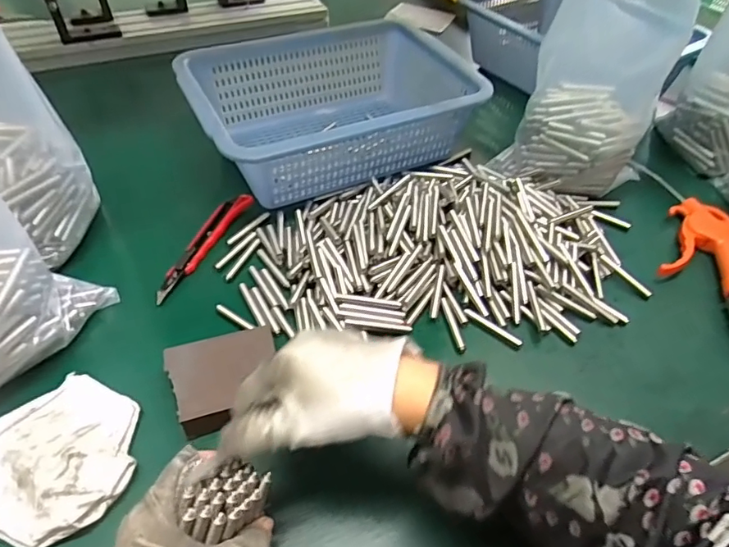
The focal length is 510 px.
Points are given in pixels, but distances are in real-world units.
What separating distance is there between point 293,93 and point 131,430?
0.49 metres

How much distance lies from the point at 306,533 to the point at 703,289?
0.45 meters

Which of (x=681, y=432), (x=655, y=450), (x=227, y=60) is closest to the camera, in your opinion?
(x=655, y=450)

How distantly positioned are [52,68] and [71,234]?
42.4 centimetres

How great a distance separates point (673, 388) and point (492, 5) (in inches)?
24.78

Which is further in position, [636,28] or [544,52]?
[544,52]

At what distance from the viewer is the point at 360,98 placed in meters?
0.74

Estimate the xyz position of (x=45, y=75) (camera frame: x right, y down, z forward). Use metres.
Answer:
(-0.458, -0.285, 0.791)

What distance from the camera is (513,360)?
43.6 centimetres

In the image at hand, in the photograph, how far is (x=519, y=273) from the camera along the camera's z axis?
1.554ft

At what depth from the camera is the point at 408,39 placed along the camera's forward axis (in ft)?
2.24

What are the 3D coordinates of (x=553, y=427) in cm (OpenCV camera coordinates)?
(10.2, 8.3, 26.8)

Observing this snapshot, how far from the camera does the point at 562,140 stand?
534 millimetres

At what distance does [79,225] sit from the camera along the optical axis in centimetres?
51.7

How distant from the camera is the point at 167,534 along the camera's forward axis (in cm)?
27.2

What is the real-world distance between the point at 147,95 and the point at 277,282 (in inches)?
22.31

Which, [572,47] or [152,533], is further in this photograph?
[572,47]

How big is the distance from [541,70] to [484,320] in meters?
0.29

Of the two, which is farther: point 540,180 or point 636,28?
point 540,180

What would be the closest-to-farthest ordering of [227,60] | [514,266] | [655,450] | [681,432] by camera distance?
1. [655,450]
2. [681,432]
3. [514,266]
4. [227,60]

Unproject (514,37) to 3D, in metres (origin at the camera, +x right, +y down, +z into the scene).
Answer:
(0.219, -0.340, 0.749)

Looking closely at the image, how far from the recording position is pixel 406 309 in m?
0.46

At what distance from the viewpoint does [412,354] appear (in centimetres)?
32.1
